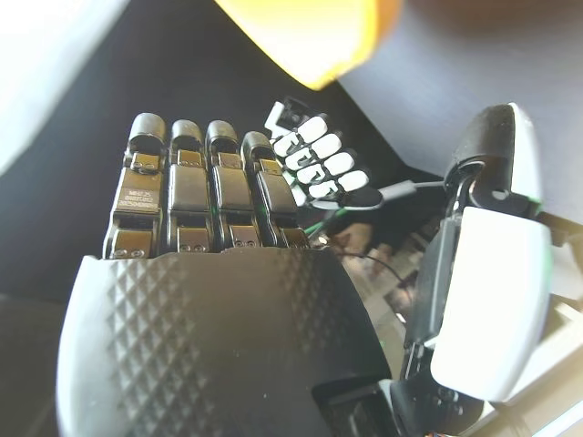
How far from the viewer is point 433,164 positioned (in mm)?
608

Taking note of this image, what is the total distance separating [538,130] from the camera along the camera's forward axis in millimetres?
291

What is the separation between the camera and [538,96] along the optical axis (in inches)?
10.20

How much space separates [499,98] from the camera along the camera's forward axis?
30.2 cm
